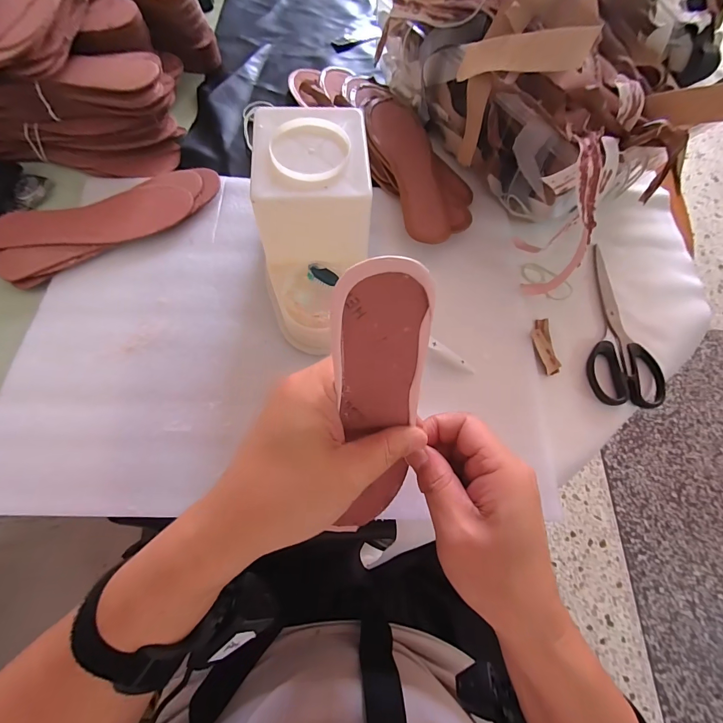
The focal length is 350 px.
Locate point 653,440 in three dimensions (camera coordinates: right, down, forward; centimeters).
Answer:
(87.9, 23.8, 106.1)

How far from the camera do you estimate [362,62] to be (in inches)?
20.85

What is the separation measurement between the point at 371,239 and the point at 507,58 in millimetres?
202

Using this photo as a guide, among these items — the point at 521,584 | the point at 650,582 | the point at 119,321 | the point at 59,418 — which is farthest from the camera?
the point at 650,582

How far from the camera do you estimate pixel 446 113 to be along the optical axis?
43.4 cm

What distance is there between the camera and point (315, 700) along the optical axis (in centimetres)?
29.0

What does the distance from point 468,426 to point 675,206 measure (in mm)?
485

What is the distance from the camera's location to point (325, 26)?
21.93 inches

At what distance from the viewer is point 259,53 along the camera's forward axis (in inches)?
20.59

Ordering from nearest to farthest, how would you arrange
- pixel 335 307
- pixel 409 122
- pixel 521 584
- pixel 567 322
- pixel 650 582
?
pixel 335 307 < pixel 521 584 < pixel 567 322 < pixel 409 122 < pixel 650 582

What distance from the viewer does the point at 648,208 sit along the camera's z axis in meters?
0.460

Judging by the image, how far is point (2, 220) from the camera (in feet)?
1.309

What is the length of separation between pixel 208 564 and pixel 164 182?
400 millimetres

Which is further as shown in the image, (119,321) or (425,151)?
(425,151)

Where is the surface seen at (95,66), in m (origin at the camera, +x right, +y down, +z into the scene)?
(-0.290, -0.321, 0.384)

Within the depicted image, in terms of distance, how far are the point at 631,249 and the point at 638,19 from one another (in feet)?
0.739

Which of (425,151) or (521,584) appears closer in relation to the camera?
(521,584)

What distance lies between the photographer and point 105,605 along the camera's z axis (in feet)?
0.618

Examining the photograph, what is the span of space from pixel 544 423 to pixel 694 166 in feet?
5.945

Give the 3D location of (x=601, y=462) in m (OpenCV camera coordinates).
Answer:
(0.697, 0.292, 1.025)

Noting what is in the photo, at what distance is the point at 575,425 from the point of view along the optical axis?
1.160ft

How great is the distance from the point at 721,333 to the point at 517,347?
4.426 ft

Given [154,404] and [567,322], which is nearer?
[154,404]
